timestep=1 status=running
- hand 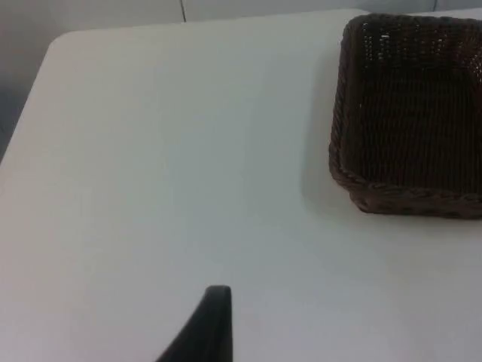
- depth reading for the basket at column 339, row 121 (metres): 0.482
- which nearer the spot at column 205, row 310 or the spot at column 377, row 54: spot at column 205, row 310
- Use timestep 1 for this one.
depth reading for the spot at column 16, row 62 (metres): 0.769
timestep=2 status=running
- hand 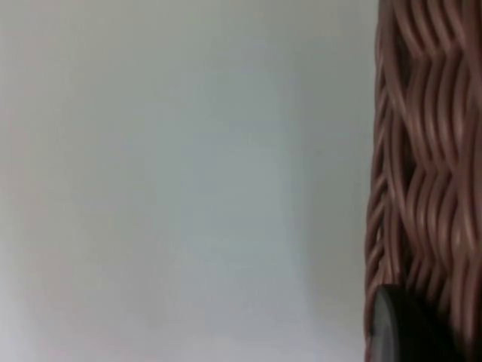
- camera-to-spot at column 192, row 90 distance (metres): 0.256
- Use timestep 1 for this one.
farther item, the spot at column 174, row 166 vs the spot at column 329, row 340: spot at column 174, row 166
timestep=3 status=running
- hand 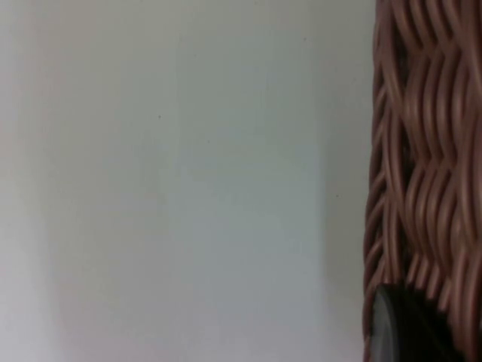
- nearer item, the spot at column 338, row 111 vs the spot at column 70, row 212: spot at column 70, row 212
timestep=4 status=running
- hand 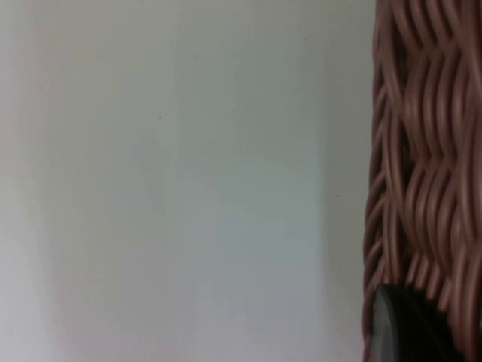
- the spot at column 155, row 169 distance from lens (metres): 0.246
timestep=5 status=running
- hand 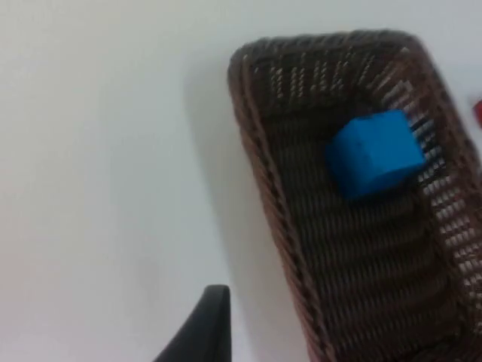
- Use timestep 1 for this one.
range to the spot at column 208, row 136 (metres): 0.573
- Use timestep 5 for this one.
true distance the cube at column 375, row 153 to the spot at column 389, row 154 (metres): 0.012
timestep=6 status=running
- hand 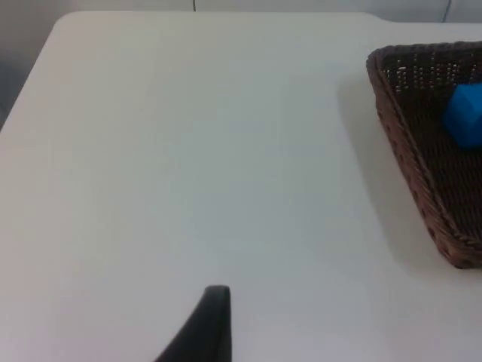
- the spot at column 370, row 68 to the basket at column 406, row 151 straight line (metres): 0.130
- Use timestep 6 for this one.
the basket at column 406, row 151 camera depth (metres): 0.452
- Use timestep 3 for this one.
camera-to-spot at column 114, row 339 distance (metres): 0.250
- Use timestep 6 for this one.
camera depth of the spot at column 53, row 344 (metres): 0.399
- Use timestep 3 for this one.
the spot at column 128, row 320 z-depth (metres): 0.251
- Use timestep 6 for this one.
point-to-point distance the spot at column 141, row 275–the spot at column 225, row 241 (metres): 0.088
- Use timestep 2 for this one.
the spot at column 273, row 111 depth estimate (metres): 0.272
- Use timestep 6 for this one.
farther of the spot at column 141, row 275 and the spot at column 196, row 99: spot at column 196, row 99
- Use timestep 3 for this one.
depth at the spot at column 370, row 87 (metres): 0.288
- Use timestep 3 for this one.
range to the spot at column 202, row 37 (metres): 0.245
